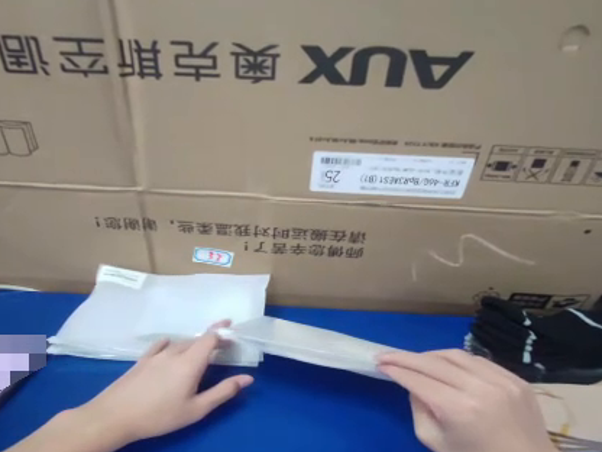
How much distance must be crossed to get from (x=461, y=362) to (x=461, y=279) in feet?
0.842

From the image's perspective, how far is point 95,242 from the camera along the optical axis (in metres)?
0.513

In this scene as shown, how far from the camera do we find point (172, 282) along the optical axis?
501mm

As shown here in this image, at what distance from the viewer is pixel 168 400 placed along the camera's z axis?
305 millimetres

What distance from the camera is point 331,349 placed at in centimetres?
35.5

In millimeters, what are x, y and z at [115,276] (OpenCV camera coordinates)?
(-202, 72, 491)

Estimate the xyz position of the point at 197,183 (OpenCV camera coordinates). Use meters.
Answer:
(-0.102, -0.053, 0.473)

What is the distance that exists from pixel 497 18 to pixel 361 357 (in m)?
0.347

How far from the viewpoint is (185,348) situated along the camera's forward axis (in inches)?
13.75

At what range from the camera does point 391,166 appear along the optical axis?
452 millimetres

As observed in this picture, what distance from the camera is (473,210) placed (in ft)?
1.550

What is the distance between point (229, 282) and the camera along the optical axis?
49.9 cm

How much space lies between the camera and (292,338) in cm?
37.5

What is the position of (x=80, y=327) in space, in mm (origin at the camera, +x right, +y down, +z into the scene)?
(-217, 130, 430)
